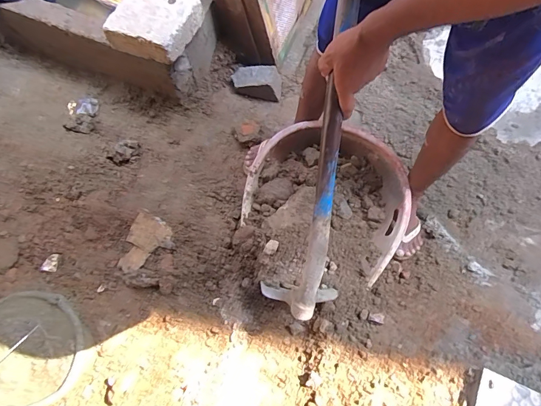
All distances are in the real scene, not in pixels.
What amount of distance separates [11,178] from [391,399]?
3.931ft

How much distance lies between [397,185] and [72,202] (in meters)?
0.944

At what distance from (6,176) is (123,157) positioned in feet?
1.108

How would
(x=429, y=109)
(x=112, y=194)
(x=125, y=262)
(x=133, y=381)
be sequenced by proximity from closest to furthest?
(x=133, y=381)
(x=125, y=262)
(x=112, y=194)
(x=429, y=109)

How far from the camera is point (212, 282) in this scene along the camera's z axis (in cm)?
95.0

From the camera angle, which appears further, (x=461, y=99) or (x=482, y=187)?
(x=482, y=187)

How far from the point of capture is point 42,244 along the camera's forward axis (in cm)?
99.9

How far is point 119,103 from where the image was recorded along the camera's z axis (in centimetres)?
127.2

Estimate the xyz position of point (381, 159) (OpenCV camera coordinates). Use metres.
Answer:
(0.333, -0.130, 1.103)

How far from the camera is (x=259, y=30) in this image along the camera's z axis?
1187 mm

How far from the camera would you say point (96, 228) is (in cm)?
103.9

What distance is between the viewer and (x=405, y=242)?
3.550 ft

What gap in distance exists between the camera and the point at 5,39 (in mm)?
1359

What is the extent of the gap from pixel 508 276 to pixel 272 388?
2.392ft

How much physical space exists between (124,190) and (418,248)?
0.893 metres

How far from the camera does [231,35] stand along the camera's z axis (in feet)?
4.105

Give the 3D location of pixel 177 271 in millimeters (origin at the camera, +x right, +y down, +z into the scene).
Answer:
(-234, 174, 929)

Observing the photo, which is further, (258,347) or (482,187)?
(482,187)

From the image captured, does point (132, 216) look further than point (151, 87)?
No

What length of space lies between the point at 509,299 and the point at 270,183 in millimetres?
728

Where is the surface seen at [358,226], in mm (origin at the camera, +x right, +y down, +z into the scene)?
(246, 65, 1028)

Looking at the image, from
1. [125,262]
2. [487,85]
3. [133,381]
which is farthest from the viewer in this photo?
[125,262]

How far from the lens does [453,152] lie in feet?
2.869
